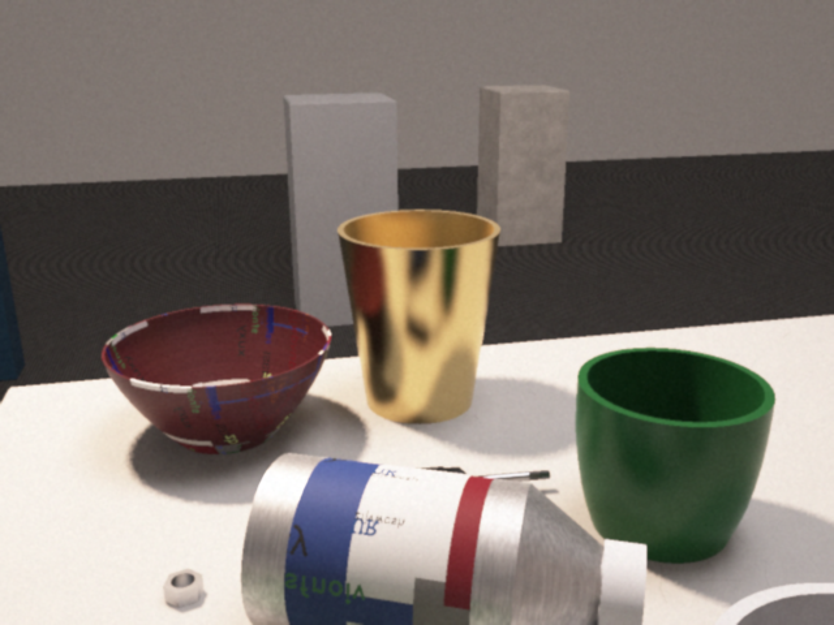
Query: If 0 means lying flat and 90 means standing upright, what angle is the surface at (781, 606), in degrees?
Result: 89 degrees
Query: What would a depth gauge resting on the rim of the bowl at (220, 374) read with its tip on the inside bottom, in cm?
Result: 4.3 centimetres
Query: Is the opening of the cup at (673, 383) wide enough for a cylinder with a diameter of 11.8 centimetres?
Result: nope
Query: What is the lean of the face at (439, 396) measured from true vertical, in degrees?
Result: 7 degrees
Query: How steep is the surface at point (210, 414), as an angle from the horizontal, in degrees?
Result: 63 degrees
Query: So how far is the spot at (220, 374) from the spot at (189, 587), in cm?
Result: 17.5 centimetres
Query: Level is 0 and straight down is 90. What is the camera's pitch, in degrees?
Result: 20 degrees
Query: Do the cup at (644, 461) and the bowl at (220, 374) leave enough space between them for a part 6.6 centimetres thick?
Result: yep
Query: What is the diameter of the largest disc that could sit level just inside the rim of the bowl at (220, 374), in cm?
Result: 11.0 centimetres
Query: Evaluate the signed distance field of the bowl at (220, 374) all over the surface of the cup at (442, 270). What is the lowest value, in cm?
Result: 1.5 centimetres
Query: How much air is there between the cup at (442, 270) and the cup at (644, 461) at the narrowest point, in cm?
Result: 8.2 centimetres
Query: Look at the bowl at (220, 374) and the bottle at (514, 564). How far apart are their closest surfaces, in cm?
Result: 7.0 centimetres
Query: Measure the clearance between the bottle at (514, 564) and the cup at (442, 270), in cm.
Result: 11.8 centimetres
